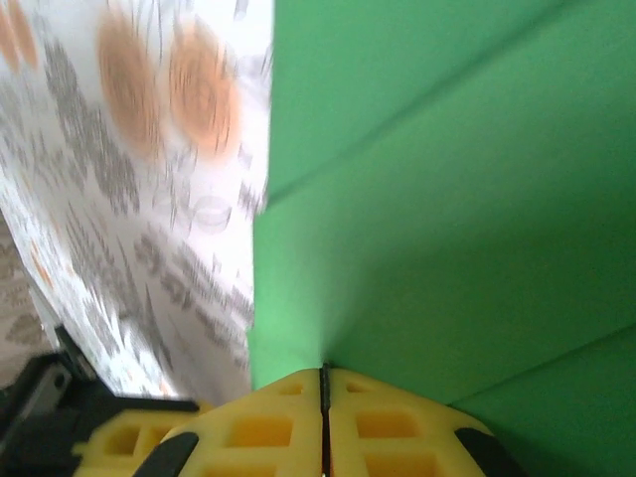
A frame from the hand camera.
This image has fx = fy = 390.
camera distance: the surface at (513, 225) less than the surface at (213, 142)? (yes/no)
yes

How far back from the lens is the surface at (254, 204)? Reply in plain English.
Looks like 92mm.

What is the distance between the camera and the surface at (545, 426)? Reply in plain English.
63mm.

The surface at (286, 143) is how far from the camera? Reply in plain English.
The depth is 77mm.

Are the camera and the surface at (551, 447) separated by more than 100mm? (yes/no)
no

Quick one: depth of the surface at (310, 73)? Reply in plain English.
67mm from the camera.

